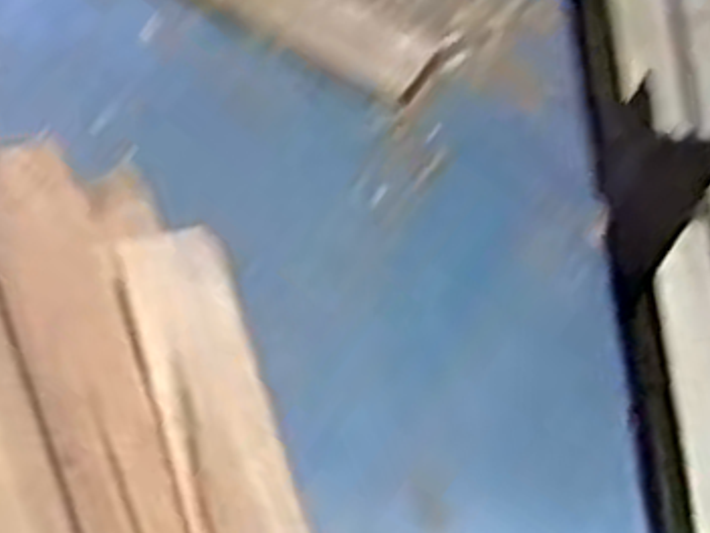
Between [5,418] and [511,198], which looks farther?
[511,198]

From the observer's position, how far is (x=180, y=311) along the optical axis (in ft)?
1.86

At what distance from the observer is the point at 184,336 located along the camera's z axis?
56.2 centimetres

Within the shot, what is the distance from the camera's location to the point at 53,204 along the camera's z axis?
1.996ft

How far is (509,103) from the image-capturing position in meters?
0.81

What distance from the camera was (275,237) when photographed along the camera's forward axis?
0.74 metres

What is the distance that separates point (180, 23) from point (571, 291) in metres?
0.26

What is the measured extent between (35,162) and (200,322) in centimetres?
11.3

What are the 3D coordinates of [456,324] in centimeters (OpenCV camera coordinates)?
(5.0, 2.8, 73.9)

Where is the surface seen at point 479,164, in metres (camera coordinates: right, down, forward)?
(0.065, -0.054, 0.780)

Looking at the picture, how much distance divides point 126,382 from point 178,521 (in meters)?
0.06

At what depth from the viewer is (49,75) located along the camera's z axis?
0.77 metres

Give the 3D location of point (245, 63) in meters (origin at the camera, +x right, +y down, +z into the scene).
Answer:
(-0.060, -0.110, 0.787)

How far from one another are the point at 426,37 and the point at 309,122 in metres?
0.08

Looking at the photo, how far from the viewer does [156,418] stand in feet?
1.79

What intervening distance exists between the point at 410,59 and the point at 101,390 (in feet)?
0.97

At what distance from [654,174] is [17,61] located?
13.14 inches

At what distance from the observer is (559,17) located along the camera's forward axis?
2.778ft

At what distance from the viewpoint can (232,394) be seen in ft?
1.80
